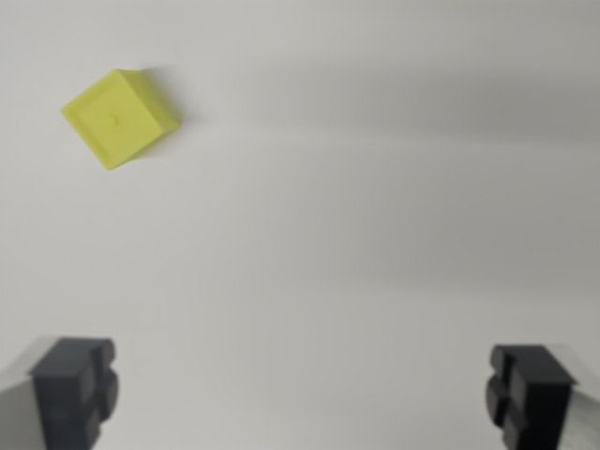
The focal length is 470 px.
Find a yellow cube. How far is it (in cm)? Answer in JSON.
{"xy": [117, 117], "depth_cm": 35.3}
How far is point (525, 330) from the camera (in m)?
0.450
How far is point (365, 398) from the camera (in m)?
0.471
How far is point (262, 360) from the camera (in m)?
0.462
